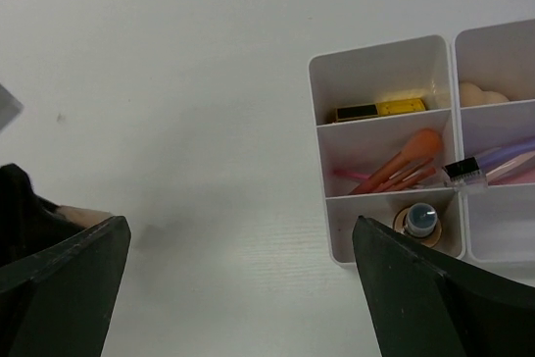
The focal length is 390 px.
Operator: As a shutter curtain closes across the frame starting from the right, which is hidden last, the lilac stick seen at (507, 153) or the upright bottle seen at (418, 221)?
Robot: the upright bottle
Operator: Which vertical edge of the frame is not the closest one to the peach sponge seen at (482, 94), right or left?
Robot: left
